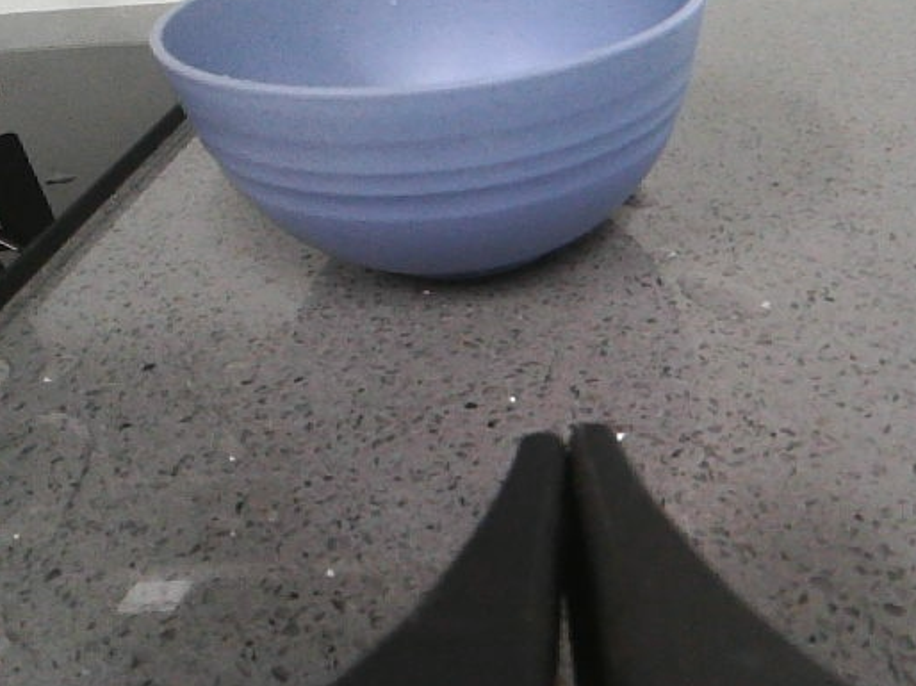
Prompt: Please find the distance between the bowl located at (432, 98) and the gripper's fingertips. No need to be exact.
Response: Approximately 10 cm.

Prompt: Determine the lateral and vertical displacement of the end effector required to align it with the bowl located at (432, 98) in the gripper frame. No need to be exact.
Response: Left 3 cm; up 4 cm.

